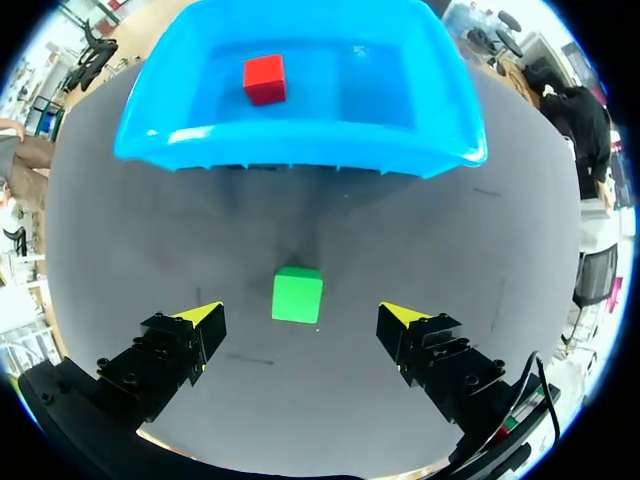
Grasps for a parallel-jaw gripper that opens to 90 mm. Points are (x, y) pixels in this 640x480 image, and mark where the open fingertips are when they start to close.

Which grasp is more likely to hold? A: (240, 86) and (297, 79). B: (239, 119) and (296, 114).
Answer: A

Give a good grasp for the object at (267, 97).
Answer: [[238, 92], [299, 81]]

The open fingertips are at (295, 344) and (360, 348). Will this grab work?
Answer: No

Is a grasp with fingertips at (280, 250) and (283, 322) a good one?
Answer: Yes

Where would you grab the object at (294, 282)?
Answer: [[264, 285], [335, 294]]

